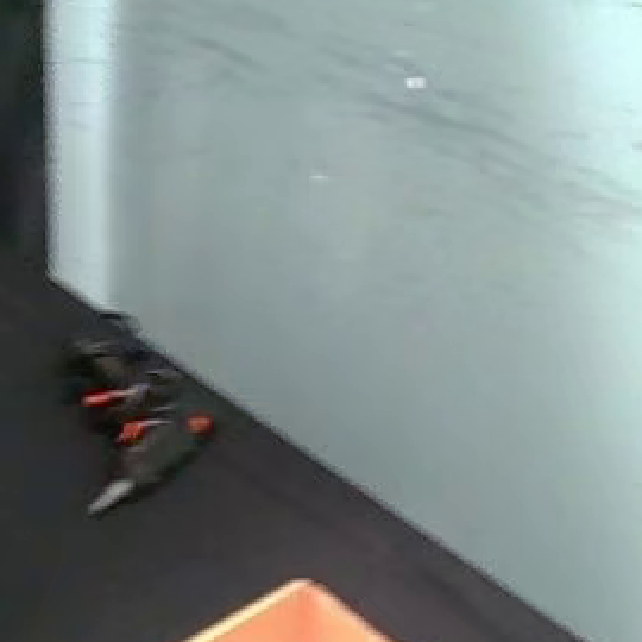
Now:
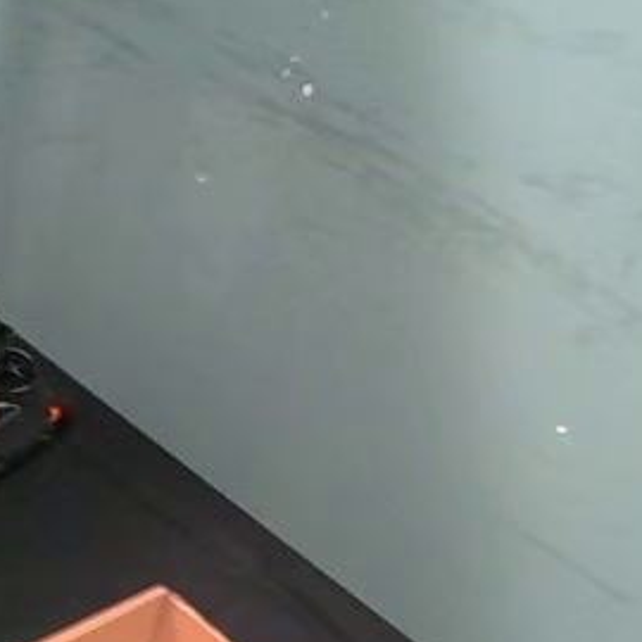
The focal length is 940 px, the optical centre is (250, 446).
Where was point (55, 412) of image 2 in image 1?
[200, 424]
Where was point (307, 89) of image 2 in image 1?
[414, 81]
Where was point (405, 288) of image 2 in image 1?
[527, 266]
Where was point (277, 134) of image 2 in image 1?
[389, 128]
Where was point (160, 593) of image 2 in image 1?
[300, 585]
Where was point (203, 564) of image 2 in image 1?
[342, 554]
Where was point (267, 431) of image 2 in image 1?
[405, 415]
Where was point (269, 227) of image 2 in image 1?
[390, 218]
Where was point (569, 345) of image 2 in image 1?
out of view
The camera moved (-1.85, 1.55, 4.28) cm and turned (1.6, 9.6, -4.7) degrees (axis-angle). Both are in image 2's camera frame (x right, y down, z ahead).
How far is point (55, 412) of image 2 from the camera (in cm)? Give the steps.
In image 1: (200, 424)
Lens distortion: small
With the camera's turn undone = (200, 424) rotated by (-1.6, -9.6, 4.7) degrees = (40, 439)
Shift in y = 439 − 412 = 27 px
Pixels from centre = 439 − 446 = -7 px
Depth = (focal length × move down − pixels from centre × move ahead) ÷ shift = (940 × 1.55 − (-7) × 4.28) ÷ 27 = (1457 − (-29.96)) ÷ 27 = 1486.96 ÷ 27 = 55.1 cm
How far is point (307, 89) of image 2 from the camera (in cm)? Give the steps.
In image 1: (414, 81)
Lens distortion: small
With the camera's turn undone = (414, 81) rotated by (-1.6, -9.6, 4.7) degrees = (282, 125)
Shift in y = 125 − 89 = 36 px
Pixels from centre = 125 − 446 = -321 px
Depth = (focal length × move down − pixels from centre × move ahead) ÷ shift = (940 × 1.55 − (-321) × 4.28) ÷ 36 = (1457 − (-1373.88)) ÷ 36 = 2830.88 ÷ 36 = 78.6 cm
